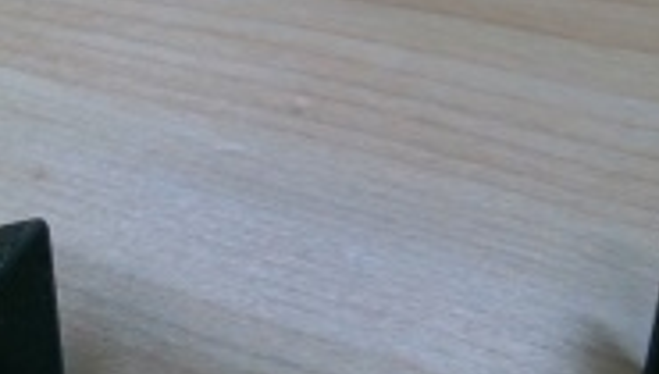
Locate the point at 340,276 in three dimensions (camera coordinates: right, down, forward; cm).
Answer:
(0.1, 1.3, 10.9)

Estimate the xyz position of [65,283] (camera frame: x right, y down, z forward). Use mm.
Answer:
(-37, 14, 107)

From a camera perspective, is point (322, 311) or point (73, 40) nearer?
point (322, 311)

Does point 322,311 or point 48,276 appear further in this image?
point 322,311

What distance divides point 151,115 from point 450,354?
59mm

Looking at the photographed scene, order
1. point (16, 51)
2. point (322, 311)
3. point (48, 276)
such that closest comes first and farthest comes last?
point (48, 276) < point (322, 311) < point (16, 51)

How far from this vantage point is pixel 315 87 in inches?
4.98

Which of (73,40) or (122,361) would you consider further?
(73,40)

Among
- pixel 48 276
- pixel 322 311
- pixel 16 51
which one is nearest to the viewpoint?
pixel 48 276

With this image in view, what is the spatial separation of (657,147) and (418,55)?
0.04 metres

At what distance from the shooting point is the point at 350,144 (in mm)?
121

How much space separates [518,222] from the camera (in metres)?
0.12

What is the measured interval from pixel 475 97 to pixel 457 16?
1.8 centimetres

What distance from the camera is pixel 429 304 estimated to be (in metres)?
0.11

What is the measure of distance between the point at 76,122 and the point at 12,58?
1.8 cm

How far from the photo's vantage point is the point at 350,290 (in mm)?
108

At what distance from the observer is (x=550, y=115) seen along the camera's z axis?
0.13m

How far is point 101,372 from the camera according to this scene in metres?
0.10

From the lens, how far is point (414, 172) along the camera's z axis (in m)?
0.12

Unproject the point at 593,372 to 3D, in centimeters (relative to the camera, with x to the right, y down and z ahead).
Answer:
(3.5, 2.5, 10.4)

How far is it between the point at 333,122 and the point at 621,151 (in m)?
0.04

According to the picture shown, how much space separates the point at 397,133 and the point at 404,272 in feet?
0.08

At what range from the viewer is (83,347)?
102mm
